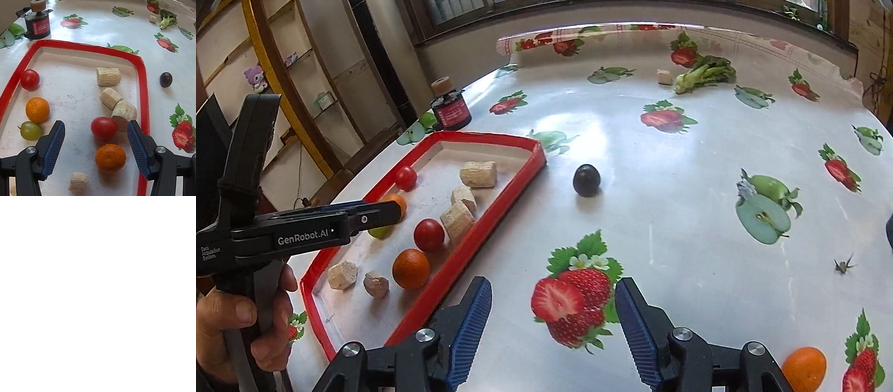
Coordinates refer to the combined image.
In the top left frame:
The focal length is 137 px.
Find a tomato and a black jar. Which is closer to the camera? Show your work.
Tomato: at (104, 128), depth ~ 15.9 cm
Black jar: at (37, 25), depth ~ 26.0 cm
Depths: 15.9 < 26.0
Answer: tomato
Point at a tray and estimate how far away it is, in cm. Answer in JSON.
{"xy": [143, 84], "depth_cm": 21.2}
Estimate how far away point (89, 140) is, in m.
0.174
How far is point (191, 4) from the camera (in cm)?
92.3
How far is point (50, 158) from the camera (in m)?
0.077
